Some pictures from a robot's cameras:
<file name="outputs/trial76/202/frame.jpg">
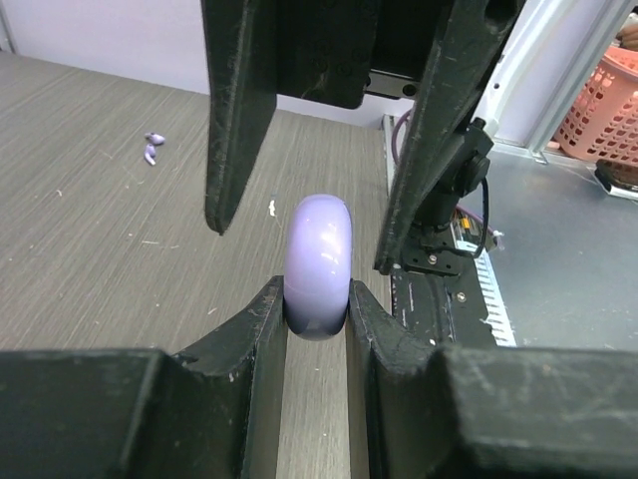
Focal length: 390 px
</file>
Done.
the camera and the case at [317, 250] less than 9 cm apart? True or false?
false

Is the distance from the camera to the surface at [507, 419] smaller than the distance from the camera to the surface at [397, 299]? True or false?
true

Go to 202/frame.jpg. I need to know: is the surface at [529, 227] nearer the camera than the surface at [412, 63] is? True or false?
false

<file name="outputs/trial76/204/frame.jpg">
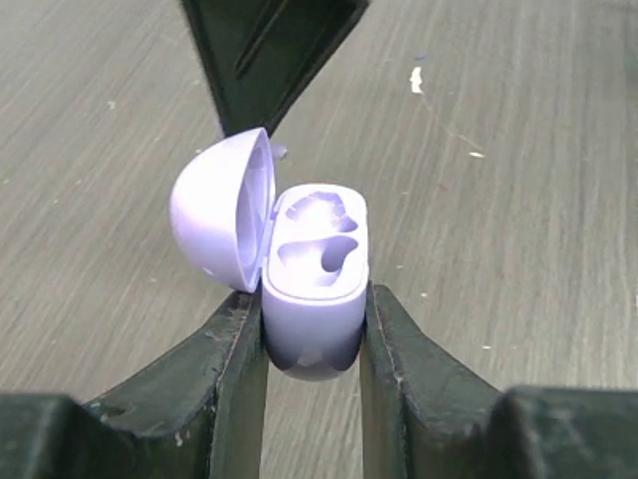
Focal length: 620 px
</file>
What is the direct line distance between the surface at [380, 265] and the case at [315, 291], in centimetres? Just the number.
24.2

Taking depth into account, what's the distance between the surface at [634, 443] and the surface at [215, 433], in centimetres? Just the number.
5.0

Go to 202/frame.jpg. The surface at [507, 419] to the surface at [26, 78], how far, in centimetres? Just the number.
82.1

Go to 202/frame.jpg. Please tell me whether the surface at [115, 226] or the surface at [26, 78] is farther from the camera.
surface at [26, 78]

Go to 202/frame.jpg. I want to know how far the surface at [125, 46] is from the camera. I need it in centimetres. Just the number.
69.1

